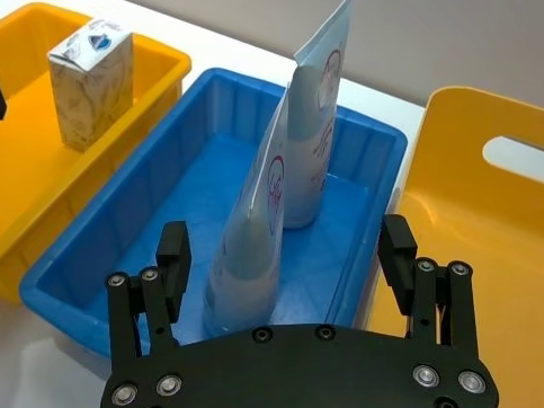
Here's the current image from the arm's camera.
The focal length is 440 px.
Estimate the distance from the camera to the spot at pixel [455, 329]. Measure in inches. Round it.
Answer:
5 in
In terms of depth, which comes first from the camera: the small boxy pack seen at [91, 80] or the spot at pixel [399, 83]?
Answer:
the small boxy pack seen at [91, 80]
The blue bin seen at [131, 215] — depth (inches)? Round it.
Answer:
13 in
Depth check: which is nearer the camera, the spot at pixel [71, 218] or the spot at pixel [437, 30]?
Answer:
the spot at pixel [71, 218]
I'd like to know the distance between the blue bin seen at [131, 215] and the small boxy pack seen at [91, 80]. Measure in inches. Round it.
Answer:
4 in
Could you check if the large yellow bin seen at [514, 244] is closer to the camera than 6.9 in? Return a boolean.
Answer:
false
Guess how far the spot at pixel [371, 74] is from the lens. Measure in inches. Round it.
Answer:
19 in
